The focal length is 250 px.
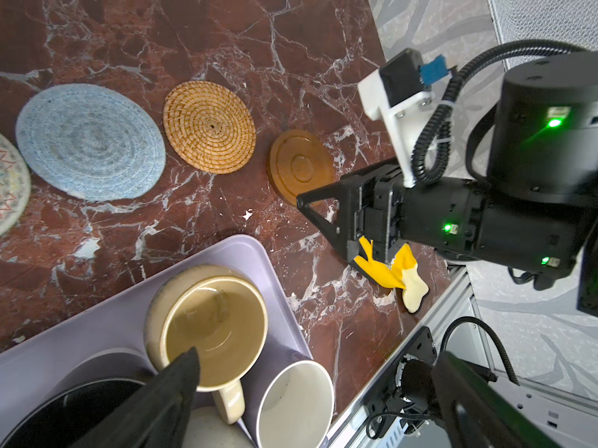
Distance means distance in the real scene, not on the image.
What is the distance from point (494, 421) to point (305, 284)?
12.22 inches

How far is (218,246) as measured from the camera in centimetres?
30.0

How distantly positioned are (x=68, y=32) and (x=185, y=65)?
101mm

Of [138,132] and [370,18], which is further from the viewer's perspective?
[370,18]

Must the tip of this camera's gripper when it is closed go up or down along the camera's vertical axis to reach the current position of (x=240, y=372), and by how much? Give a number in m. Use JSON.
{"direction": "down", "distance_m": 0.069}

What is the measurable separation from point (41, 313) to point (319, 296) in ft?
0.955

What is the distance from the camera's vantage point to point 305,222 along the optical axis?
1.236 ft

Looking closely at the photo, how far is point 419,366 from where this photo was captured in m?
0.418

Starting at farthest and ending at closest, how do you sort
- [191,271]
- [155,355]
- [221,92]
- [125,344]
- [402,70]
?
1. [221,92]
2. [125,344]
3. [191,271]
4. [155,355]
5. [402,70]

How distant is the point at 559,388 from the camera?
531mm

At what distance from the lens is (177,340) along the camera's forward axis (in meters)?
0.239

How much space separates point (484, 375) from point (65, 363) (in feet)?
1.564

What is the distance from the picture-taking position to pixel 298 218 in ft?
1.219

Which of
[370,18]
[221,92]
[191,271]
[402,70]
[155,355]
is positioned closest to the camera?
[402,70]

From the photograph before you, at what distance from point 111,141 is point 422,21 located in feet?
1.962

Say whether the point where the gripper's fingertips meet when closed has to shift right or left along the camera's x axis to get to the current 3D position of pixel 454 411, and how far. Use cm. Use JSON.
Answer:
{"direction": "right", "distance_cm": 4.5}

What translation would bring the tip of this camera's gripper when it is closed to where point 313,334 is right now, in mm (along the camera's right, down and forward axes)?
(16, 99, 271)

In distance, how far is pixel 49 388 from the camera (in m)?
0.226

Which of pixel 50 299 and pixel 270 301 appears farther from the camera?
pixel 270 301

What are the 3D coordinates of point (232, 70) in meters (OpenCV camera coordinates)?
(-0.087, -0.189, 0.339)

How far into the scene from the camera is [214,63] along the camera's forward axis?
0.327m

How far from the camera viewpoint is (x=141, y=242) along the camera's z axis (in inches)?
10.68

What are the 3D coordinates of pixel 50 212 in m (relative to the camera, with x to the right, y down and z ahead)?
(-0.219, -0.010, 0.239)

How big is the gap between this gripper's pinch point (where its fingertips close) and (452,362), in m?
0.048

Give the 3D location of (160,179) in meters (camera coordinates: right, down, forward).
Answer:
(-0.149, -0.045, 0.285)

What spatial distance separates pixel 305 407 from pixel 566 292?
0.558m

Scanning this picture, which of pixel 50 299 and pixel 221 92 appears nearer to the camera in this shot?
pixel 50 299
